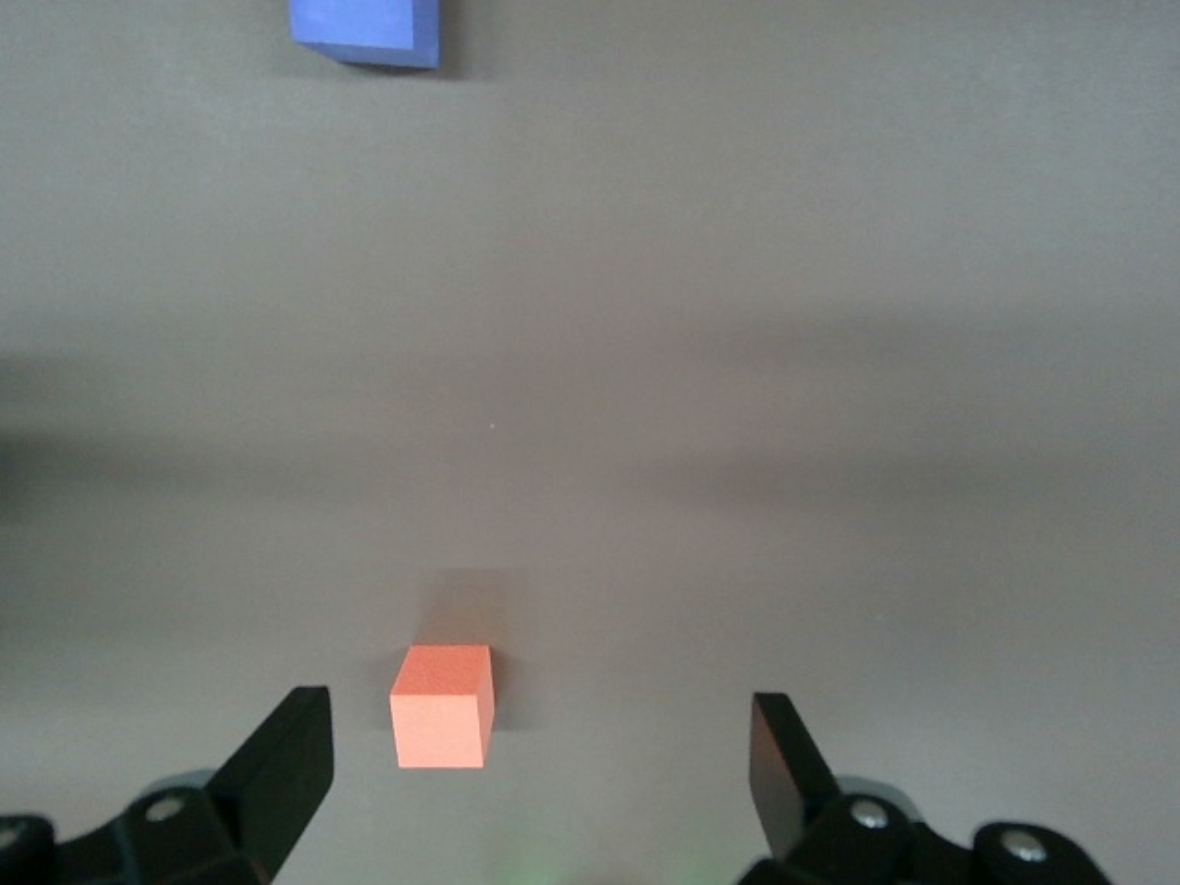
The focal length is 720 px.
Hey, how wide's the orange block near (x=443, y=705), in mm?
About 74 mm.

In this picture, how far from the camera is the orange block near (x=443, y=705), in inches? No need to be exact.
About 19 in.

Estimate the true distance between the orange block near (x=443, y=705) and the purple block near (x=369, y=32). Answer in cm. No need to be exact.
About 40 cm.

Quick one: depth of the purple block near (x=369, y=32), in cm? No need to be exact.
About 35 cm.

